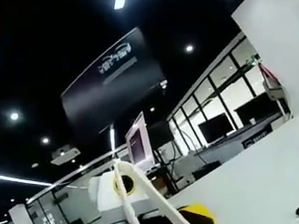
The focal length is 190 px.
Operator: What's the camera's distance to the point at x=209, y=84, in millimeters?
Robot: 4504 millimeters
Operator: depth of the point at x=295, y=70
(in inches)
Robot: 81.4 inches
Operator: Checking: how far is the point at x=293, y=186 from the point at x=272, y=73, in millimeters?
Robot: 2800 millimeters
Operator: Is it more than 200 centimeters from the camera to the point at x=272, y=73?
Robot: Yes
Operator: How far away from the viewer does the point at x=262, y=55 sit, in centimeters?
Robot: 248.6 centimeters
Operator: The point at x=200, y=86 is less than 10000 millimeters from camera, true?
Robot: Yes
